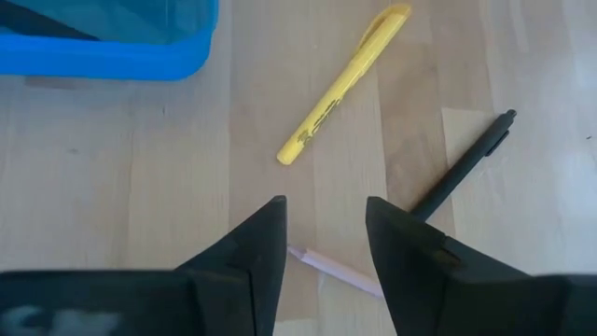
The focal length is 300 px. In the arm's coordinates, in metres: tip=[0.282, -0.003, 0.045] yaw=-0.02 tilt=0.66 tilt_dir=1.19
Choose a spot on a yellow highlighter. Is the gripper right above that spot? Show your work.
Yellow highlighter: at (388, 22)
Where the gripper would land: (290, 228)
Offset right in the image ~ 0.060 m
Offset up in the image ~ 0.130 m
Image right, in the arm's axes = (cos(yaw), sin(yaw)) = (cos(-0.02), sin(-0.02)) = (1.000, -0.020)
Image up, in the arm's axes = (-sin(yaw), cos(yaw)) = (0.020, 1.000)
Move = offset right * image right + offset up * image up = 0.060 * (1.000, -0.020) + 0.130 * (0.020, 1.000) = (0.063, 0.129) m
Target = tip + move = (0.282, -0.003) + (0.063, 0.129) = (0.345, 0.126) m
Length of the move = sqrt(0.063**2 + 0.129**2) = 0.144 m
Lined up (within 0.02 m)? 0.144 >= 0.02, so no
